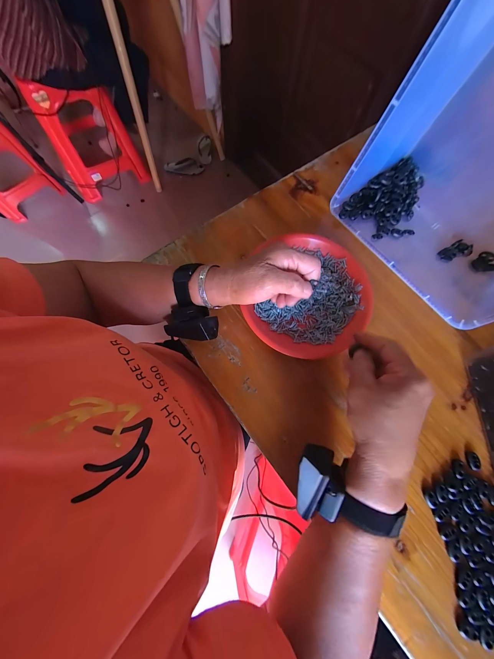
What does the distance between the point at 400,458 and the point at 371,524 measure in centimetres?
6.1

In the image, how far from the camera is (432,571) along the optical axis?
0.874ft

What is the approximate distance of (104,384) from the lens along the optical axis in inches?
7.97

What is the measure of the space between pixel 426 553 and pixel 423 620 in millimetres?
65

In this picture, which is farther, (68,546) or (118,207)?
(118,207)

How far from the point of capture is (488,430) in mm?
307

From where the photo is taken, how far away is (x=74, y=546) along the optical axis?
0.13 metres

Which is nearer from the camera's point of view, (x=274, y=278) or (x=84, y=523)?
(x=84, y=523)

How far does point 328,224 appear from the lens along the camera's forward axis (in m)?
0.41

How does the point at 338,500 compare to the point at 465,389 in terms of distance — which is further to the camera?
the point at 465,389

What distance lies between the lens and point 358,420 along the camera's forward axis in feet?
0.68

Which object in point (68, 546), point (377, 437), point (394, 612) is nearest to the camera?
point (68, 546)

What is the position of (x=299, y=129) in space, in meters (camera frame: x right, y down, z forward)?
(0.304, -1.152, 1.278)

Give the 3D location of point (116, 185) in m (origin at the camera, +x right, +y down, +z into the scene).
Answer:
(-0.718, -0.790, 1.218)

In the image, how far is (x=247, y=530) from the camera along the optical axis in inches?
28.61

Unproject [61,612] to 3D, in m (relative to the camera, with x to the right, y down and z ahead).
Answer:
(-0.092, 0.141, 0.110)

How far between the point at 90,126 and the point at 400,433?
1.79 m

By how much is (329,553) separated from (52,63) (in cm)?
150.9

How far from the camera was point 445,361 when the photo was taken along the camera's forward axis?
1.105 feet

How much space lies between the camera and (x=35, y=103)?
89.3cm

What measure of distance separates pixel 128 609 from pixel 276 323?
0.946ft

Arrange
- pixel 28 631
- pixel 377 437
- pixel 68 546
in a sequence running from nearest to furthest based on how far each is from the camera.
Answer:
1. pixel 28 631
2. pixel 68 546
3. pixel 377 437

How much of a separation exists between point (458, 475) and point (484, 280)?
0.32 m
